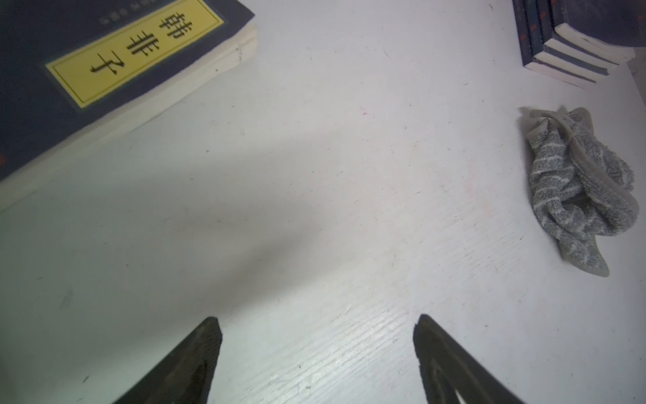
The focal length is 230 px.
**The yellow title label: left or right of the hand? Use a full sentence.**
From the hand's current position, the yellow title label is to the left.

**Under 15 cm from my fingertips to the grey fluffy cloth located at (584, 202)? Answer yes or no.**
No.

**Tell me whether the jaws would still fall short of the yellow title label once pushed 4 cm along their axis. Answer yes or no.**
Yes.

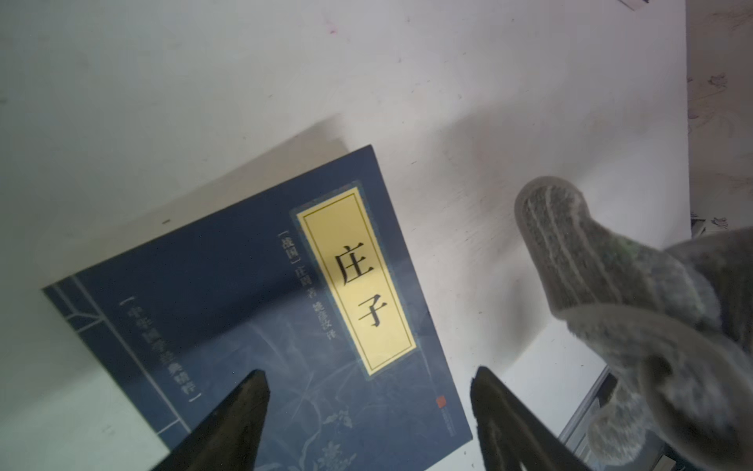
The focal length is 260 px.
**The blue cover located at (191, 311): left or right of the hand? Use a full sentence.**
From the hand's current position, the blue cover is to the left.

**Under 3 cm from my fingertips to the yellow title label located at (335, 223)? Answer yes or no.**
No.

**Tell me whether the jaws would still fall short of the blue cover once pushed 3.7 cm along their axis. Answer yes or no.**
No.

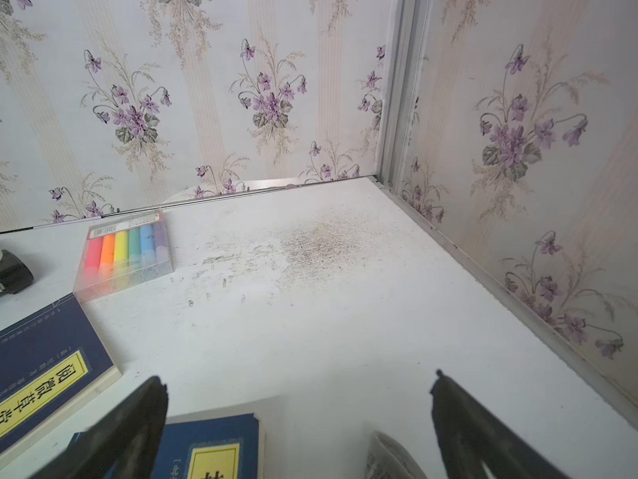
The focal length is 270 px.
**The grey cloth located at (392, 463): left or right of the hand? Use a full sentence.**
From the hand's current position, the grey cloth is to the right.

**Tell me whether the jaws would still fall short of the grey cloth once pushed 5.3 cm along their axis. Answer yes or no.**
No.

